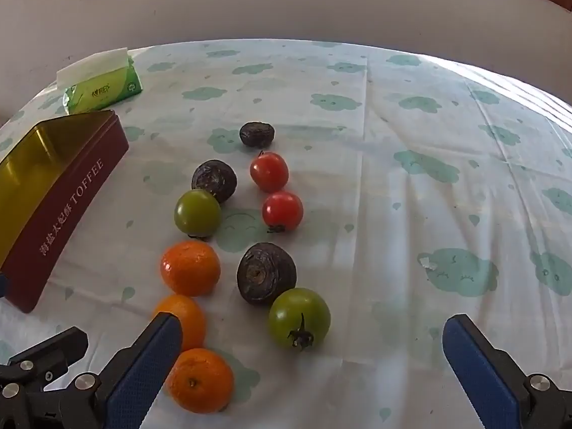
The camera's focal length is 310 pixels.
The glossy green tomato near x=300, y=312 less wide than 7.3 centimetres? Yep.
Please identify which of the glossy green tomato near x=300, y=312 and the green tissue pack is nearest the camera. The glossy green tomato.
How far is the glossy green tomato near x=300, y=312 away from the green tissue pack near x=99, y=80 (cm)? 47 centimetres.
